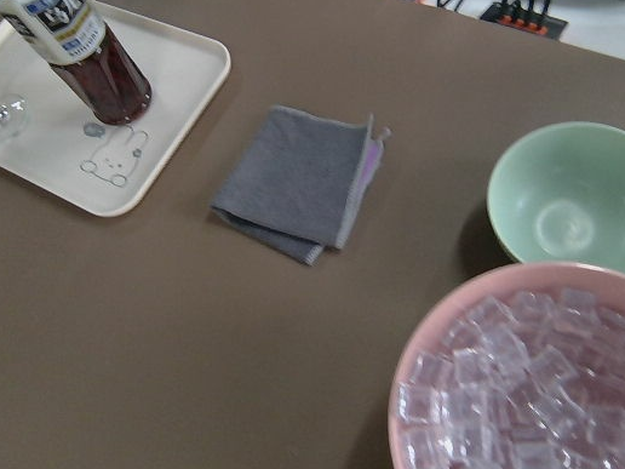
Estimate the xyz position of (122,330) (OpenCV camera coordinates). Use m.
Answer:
(-0.164, 0.083, 0.492)

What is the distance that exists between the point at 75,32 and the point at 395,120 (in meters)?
0.288

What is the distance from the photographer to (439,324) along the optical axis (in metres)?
0.342

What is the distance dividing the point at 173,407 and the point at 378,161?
0.886ft

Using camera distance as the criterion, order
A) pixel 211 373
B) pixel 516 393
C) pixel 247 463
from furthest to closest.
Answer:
pixel 211 373 → pixel 247 463 → pixel 516 393

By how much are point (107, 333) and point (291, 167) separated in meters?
0.218

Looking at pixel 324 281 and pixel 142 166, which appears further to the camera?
pixel 142 166

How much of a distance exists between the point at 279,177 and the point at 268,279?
0.095 meters

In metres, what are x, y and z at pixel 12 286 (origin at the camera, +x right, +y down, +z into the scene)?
(-0.281, 0.049, 0.530)

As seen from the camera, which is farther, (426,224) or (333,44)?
(333,44)

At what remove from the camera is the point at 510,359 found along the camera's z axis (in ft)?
1.175

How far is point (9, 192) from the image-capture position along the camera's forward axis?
576 millimetres

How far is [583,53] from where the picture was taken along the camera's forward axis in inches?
20.36

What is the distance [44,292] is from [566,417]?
0.444m

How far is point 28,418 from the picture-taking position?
47.5 cm

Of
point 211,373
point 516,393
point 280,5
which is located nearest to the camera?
point 516,393

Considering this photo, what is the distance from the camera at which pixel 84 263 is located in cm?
52.6

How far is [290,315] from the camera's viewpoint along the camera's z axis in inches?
18.45

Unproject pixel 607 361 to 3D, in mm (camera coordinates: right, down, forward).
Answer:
(191, 82, 362)

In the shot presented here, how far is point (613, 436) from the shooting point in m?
0.350

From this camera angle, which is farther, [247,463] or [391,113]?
[391,113]

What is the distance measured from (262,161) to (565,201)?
264mm

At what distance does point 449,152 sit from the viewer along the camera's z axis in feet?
1.647
